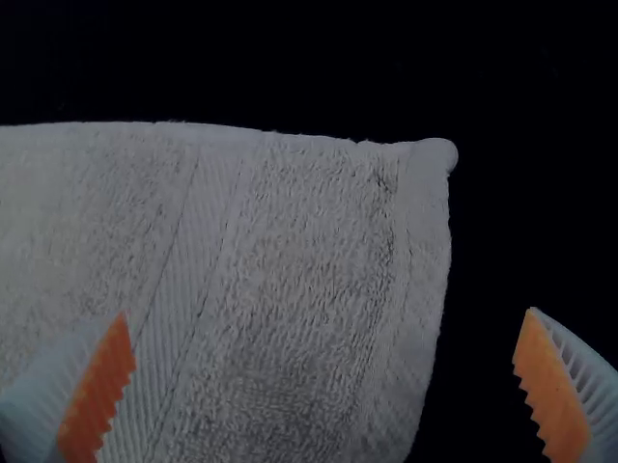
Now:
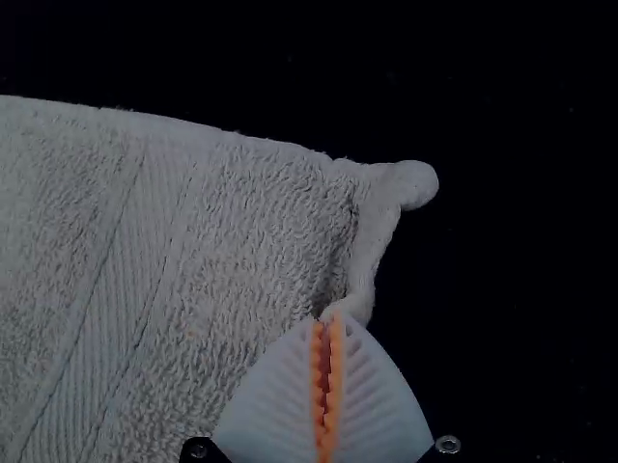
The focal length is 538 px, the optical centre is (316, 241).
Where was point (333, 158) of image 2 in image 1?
[356, 142]
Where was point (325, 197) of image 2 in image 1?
[354, 175]
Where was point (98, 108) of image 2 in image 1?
[153, 123]
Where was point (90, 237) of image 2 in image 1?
[157, 230]
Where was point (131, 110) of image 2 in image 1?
[183, 121]
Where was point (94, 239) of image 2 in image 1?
[161, 231]
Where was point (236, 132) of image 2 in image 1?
[274, 132]
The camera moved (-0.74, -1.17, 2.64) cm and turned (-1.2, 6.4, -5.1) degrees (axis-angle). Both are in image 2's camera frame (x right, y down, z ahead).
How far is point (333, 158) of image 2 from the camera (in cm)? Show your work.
Match in image 1: (356, 142)
Lens distortion: small
With the camera's turn undone = (356, 142) rotated by (1.2, -6.4, 5.1) degrees = (305, 132)
Parallax in x = 305 - 333 = -28 px
Pixels from centre = 305 - 316 = -11 px
Depth = (focal length * move right - pixels from centre * move ahead) / parallax = (538 * (-0.74) - (-11) * 2.64) / (-28) = (-398.12 - (-29.04)) / (-28) = -369.08 / (-28) = 13.2 cm
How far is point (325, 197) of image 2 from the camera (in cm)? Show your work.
Match in image 1: (354, 175)
Lens distortion: small
With the camera's turn undone = (354, 175) rotated by (1.2, -6.4, 5.1) degrees = (300, 165)
Parallax in y = 165 - 197 = -32 px
Pixels from centre = 165 - 241 = -76 px
Depth = (focal length * move down - pixels from centre * move ahead) / parallax = (538 * (-1.17) - (-76) * 2.64) / (-32) = (-629.46 - (-200.64)) / (-32) = -428.82 / (-32) = 13.4 cm
